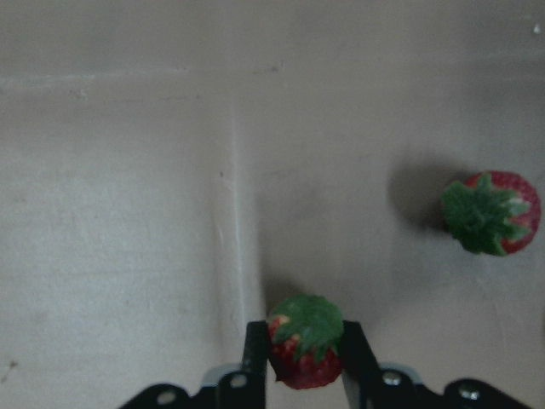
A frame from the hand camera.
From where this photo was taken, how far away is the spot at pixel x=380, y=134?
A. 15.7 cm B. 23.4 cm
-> A
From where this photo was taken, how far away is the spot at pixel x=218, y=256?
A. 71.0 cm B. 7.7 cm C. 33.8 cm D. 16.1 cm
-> D
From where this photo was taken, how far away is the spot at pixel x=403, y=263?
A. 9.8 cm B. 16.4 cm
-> B
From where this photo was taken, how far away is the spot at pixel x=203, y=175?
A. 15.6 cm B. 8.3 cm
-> A
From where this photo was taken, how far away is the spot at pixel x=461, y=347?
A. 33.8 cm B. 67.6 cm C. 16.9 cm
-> C
